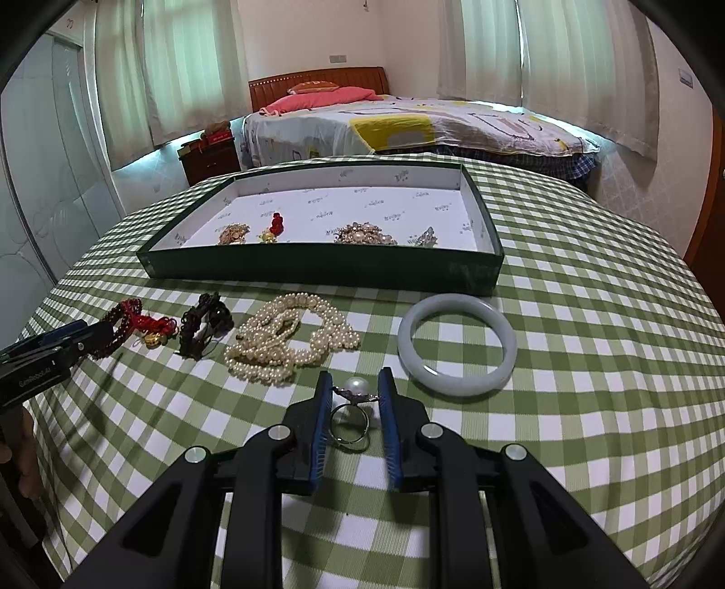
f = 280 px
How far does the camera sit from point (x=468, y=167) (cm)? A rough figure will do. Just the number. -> 46
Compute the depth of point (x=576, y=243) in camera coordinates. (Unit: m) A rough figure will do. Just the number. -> 0.22
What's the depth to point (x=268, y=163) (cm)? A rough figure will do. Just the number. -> 137
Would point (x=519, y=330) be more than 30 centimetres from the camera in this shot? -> no
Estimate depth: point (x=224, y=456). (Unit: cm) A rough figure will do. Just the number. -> 7
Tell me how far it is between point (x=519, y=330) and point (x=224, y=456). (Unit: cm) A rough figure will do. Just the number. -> 17
